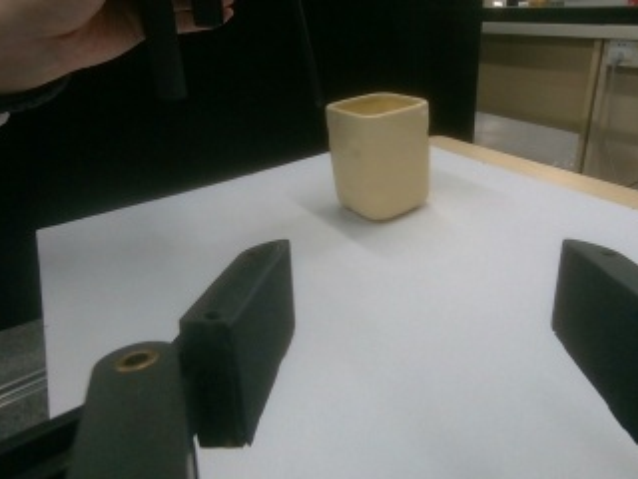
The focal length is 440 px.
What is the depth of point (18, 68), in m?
0.301
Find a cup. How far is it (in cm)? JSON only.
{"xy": [377, 122], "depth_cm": 39.2}
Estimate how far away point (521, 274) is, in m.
0.353
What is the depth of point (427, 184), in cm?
45.5
